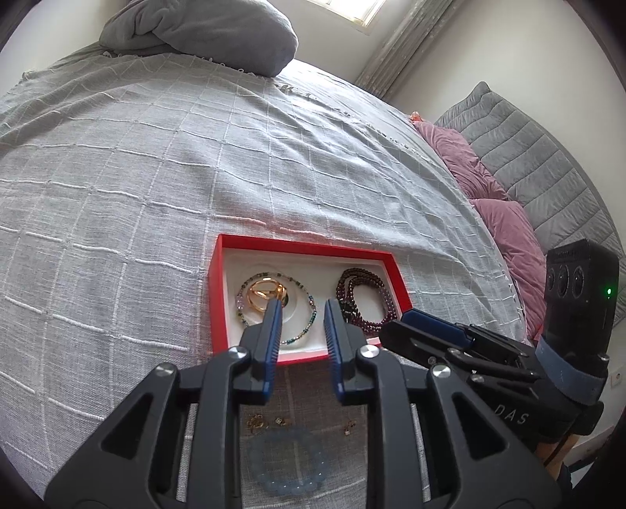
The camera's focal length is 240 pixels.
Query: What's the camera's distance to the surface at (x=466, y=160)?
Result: 103.4 cm.
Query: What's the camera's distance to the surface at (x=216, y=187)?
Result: 25.5 cm.
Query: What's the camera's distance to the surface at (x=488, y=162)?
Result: 104.4 cm.
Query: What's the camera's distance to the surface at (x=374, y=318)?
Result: 20.7 cm.
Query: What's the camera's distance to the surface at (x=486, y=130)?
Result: 107.4 cm.
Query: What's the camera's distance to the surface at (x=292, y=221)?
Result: 27.6 cm.
